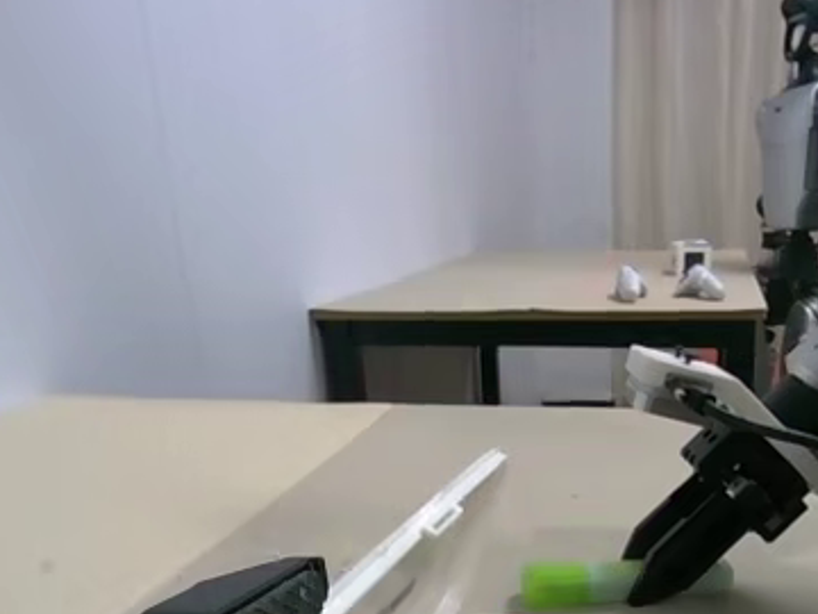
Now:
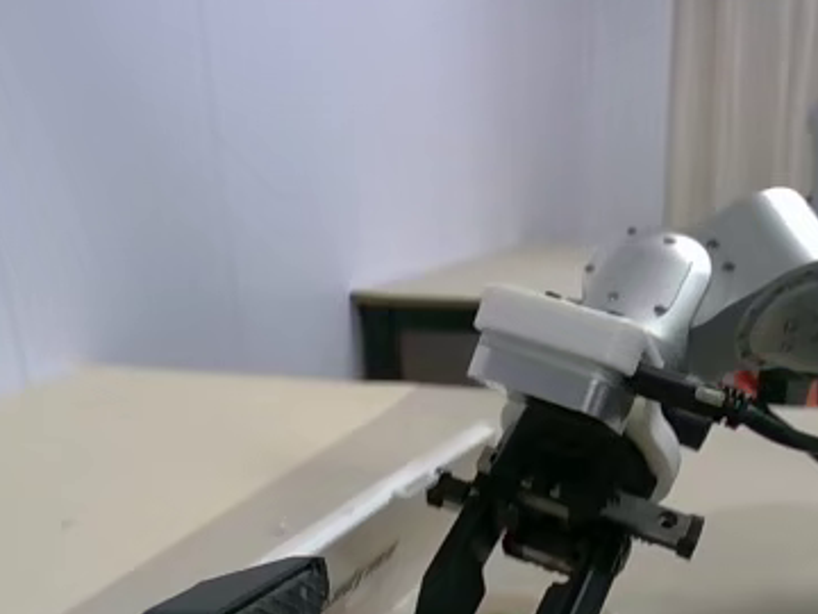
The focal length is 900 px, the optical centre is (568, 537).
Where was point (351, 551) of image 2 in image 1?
[376, 594]
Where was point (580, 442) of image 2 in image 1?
moved
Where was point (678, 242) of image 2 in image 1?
moved
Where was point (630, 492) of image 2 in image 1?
moved
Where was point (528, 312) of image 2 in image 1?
moved
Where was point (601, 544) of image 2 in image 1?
moved
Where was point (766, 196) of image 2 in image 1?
moved
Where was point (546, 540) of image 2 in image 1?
moved
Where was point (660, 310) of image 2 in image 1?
moved
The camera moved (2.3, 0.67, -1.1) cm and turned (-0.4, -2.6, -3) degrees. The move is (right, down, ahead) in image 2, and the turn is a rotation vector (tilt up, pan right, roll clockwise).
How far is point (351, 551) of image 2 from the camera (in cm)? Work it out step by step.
Match in image 1: (376, 594)
Lens distortion: small
Corrected for the turn = (376, 594) rotated by (0.4, 2.6, 3) degrees = (416, 578)
Shift in x = 416 - 351 = 65 px
Pixels from centre = 416 - 568 = -152 px
Depth = (focal length · move right - pixels from centre · move ahead) / shift = (900 · 2.3 - (-152) · (-1.1)) / 65 = (2070 - 167.2) / 65 = 1902.8 / 65 = 29.3 cm
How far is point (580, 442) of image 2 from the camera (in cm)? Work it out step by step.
Match in image 1: it moved, so can't triangulate
Depth ≈ 29.1 cm
